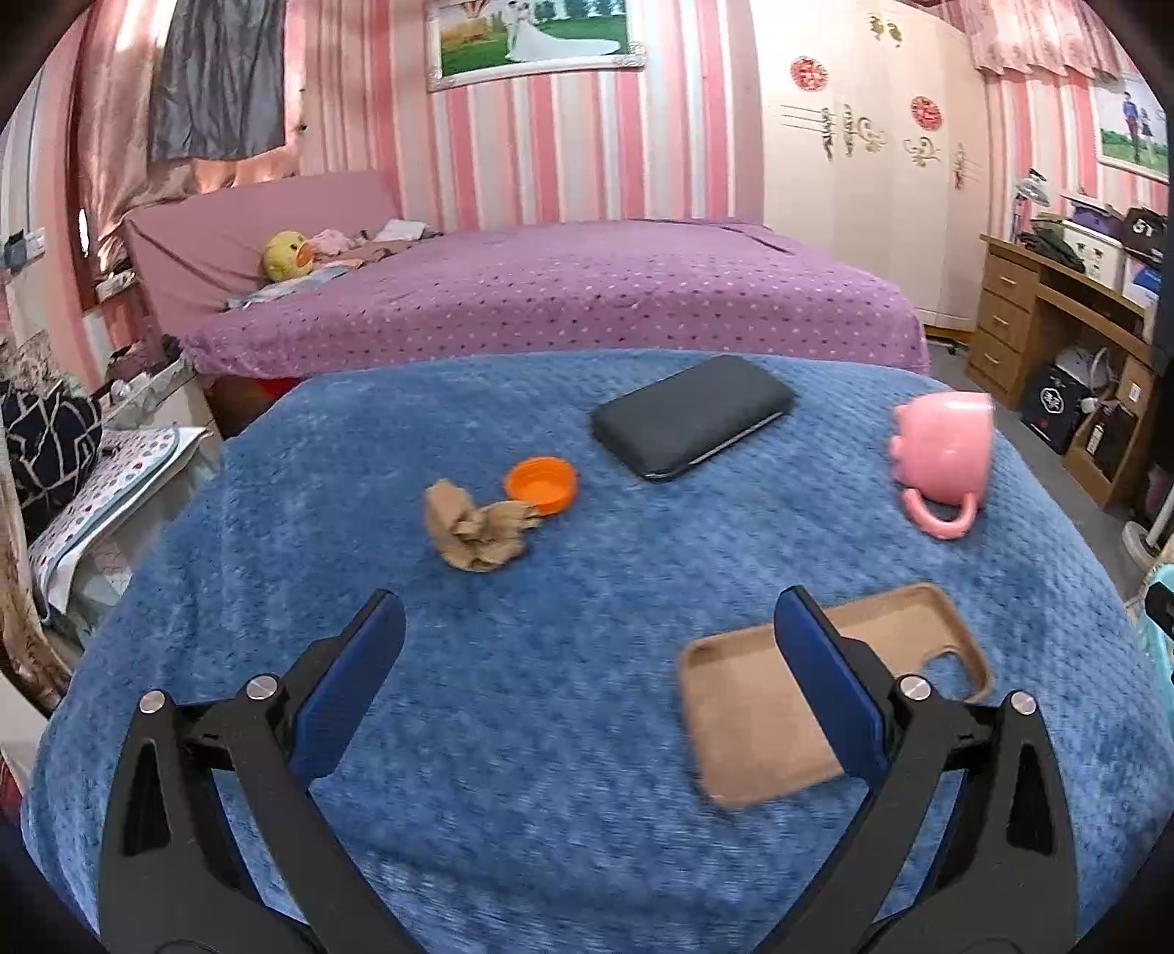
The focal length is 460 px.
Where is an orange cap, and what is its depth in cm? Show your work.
Pixel: (541, 485)
Edge pixels: (504, 487), (577, 487)
Size in pixels = 577 - 504 = 73 px
Physical size ~ 4.3 cm
Distance from the camera = focal length * physical size / size in pixels = 460 * 4.3 / 73 = 27.1 cm
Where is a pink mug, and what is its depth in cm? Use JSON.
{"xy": [943, 459], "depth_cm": 21.5}
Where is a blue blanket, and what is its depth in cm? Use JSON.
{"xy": [558, 734], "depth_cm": 15.2}
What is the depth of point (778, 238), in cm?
142.9
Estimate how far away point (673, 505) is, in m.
0.26
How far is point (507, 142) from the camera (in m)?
2.23
